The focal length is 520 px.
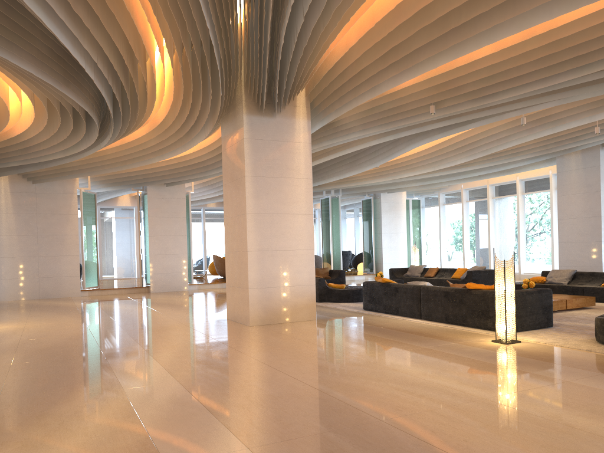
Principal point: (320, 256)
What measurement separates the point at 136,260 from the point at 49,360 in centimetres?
1859

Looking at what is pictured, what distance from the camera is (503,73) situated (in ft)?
25.4

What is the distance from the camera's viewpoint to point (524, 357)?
18.7ft

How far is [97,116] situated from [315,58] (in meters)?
4.17

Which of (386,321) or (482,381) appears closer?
(482,381)

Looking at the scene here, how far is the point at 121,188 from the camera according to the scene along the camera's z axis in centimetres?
1766

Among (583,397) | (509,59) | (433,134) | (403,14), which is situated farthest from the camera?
(433,134)

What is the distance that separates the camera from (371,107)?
9633 mm

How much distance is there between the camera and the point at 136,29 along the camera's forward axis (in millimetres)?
6918

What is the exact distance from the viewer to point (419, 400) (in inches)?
165

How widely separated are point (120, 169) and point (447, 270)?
31.7ft

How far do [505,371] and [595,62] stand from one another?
454 cm

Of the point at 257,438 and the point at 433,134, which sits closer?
the point at 257,438

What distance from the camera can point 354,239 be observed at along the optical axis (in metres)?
28.5

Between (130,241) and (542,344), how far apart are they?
21.3 m

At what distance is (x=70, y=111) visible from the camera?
8965 millimetres

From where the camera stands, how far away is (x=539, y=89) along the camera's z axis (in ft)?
25.9

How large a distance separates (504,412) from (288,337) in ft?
13.2

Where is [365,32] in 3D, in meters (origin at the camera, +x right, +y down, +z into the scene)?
(0.56, -2.80, 6.52)

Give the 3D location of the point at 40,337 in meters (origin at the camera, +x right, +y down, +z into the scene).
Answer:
(-4.35, 1.26, 8.14)

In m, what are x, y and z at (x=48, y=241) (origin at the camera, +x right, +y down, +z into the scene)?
(-8.36, -0.47, 16.11)

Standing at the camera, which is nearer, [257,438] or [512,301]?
[257,438]

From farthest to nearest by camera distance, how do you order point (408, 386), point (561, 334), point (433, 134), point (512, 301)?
point (433, 134), point (561, 334), point (512, 301), point (408, 386)
